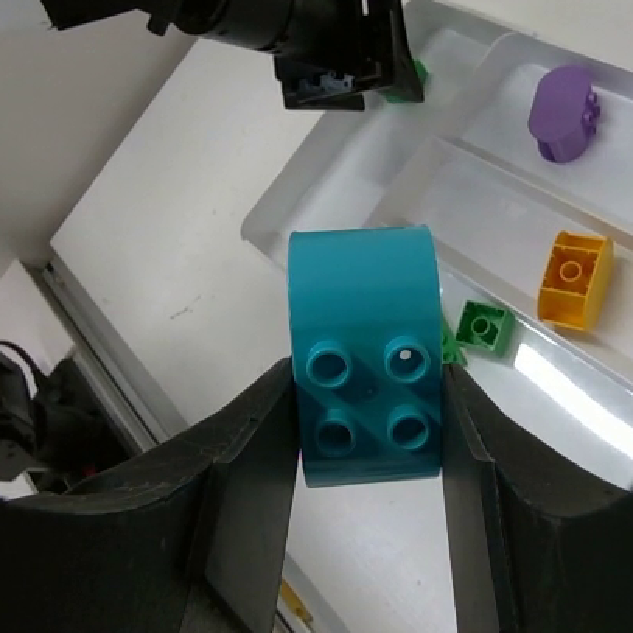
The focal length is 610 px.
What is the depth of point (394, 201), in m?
0.492
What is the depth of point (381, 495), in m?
0.442
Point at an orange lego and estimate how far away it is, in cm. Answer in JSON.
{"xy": [574, 280], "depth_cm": 38.1}
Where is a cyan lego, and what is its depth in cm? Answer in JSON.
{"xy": [363, 336], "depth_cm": 12.9}
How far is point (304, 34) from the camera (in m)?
0.375
